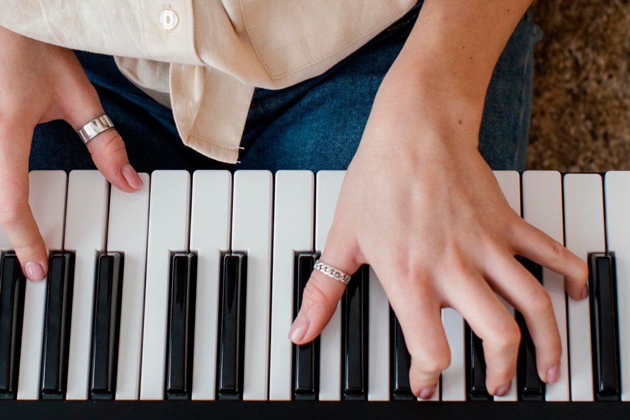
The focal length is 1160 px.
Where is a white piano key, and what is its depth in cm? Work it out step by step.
Location: (209, 271)
Opposite edges: (203, 398), (213, 171)
Size in the image = √((213 − 203)² + (398 − 171)²) = 227 px
Physical size ≈ 13.0 cm
Depth = focal length × physical size ÷ size in the image = 1160 × 13.0 ÷ 227 = 66.4 cm
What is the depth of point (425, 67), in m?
0.66
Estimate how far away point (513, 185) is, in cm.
65.9
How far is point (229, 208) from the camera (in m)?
0.67
